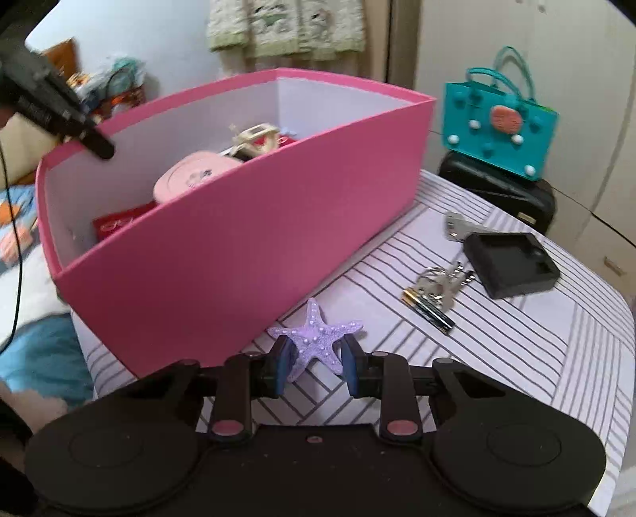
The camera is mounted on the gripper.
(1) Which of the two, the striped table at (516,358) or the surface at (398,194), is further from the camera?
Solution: surface at (398,194)
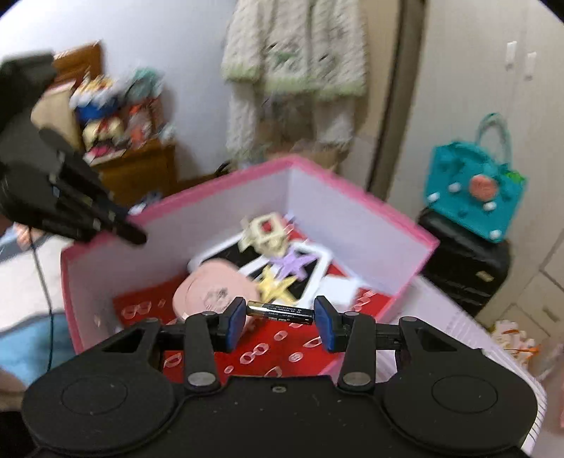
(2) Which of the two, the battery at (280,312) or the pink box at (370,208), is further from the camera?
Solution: pink box
